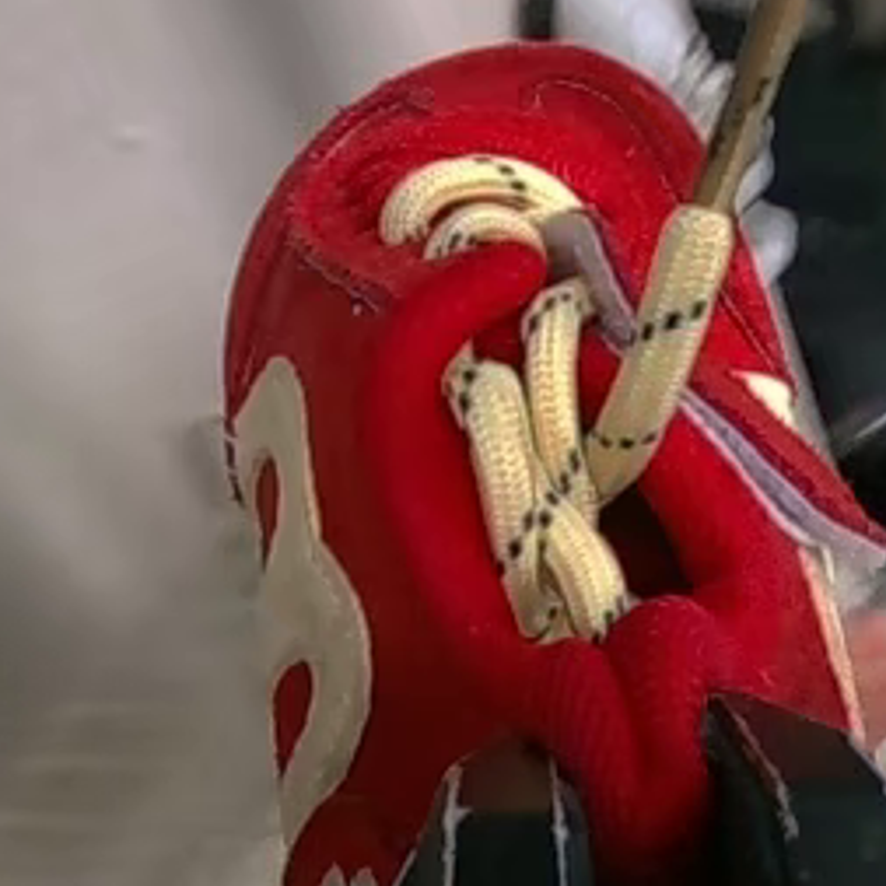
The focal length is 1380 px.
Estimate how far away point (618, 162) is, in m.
0.140
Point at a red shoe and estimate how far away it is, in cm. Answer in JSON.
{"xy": [583, 628], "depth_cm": 9.8}
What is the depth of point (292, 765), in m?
0.115
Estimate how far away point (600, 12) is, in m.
0.493
